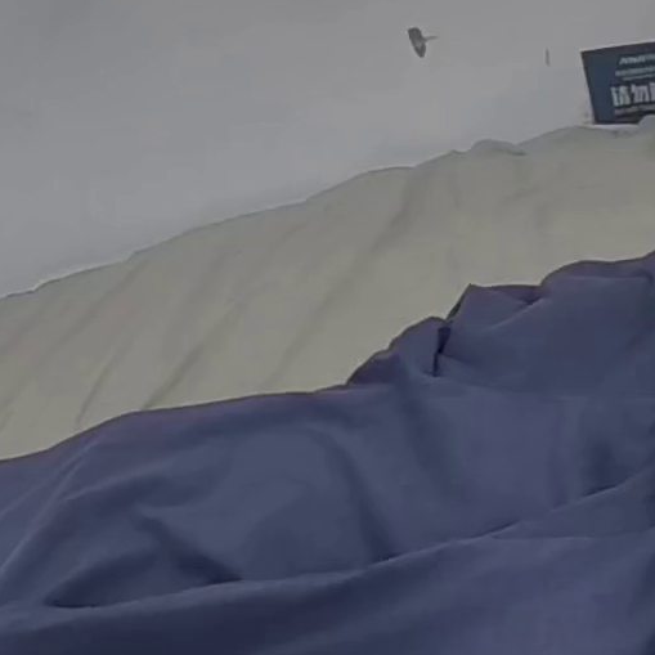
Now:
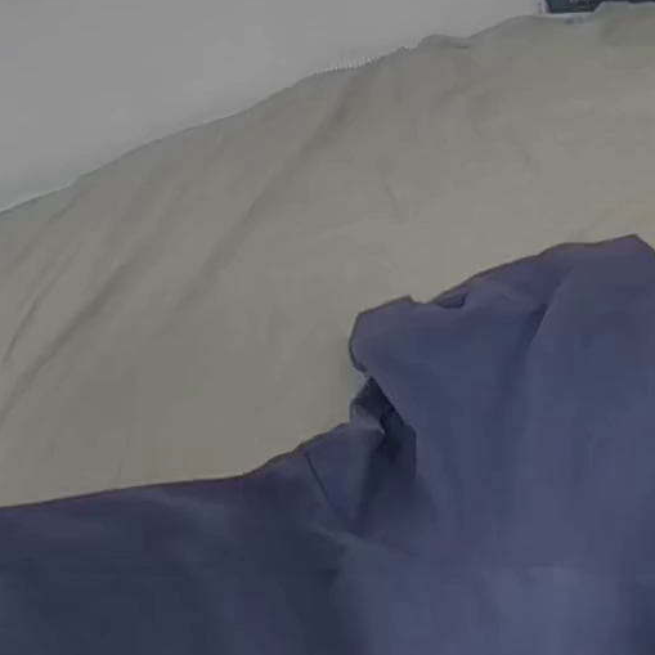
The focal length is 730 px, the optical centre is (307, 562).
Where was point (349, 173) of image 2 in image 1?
[419, 271]
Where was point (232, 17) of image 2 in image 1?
[294, 108]
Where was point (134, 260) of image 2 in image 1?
[206, 339]
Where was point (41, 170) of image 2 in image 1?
[95, 242]
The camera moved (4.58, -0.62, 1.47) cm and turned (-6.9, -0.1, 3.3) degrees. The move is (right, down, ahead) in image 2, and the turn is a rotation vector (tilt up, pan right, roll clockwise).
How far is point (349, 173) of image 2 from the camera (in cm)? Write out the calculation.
Match in image 1: (419, 271)
Lens distortion: too large to triangulate
Depth ≈ 52.6 cm
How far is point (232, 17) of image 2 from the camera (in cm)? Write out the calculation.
Match in image 1: (294, 108)
Lens distortion: too large to triangulate
Depth ≈ 82.9 cm
